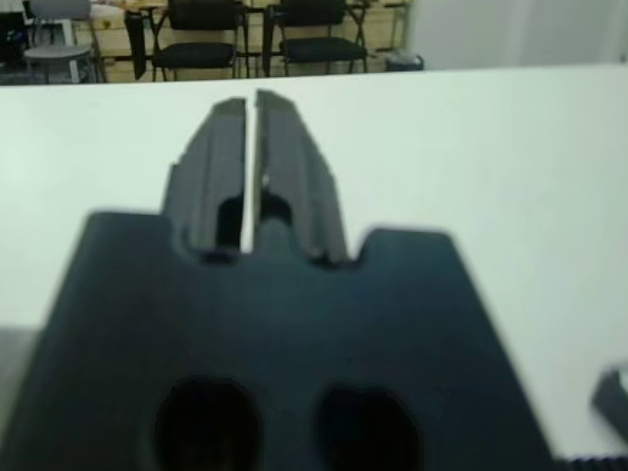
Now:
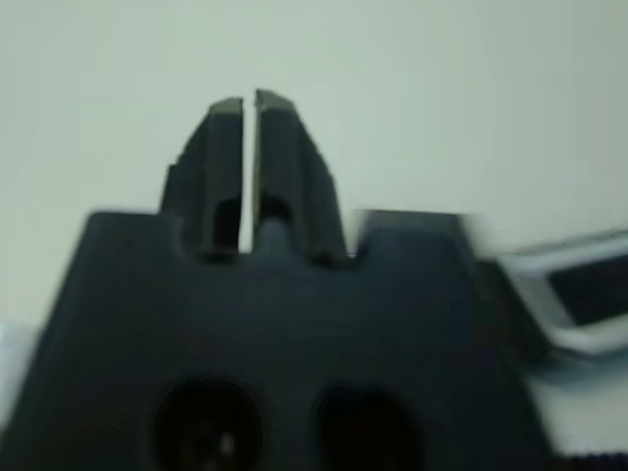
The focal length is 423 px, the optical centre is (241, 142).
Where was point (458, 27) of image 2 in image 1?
[508, 160]
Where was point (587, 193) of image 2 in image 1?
out of view
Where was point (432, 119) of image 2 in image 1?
[493, 240]
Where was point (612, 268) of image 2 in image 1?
out of view
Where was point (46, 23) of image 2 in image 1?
[121, 155]
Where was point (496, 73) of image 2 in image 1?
[557, 200]
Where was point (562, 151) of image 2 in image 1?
out of view
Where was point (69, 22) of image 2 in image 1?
[140, 154]
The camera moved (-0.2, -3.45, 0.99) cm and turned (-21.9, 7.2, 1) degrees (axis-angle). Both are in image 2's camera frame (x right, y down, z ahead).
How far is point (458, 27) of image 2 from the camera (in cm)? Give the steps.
In image 1: (508, 160)
Lens distortion: small
Corrected for the turn = (508, 160) rotated by (21.9, -7.2, -1) degrees = (450, -7)
Shift in y = -7 − 27 = -34 px
Pixels from centre = -7 − 142 = -149 px
Depth = (focal length × move down − pixels from centre × move ahead) / shift = (423 × (-3.45) − (-149) × 0.99) / (-34) = (-1459.35 − (-147.51)) / (-34) = -1311.84 / (-34) = 38.6 cm
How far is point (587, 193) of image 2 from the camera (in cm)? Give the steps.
In image 1: out of view, so can't triangulate
Estimated depth ≈ 25.2 cm
